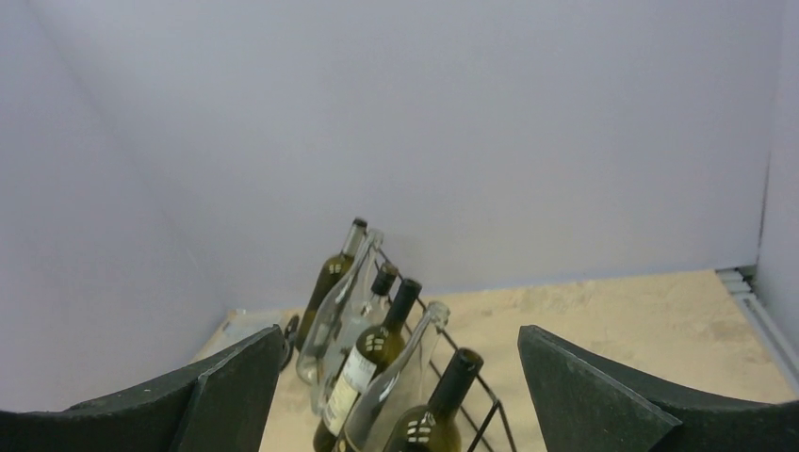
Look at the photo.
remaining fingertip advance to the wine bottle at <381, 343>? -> 23.0cm
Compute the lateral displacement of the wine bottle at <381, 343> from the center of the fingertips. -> 3.0cm left
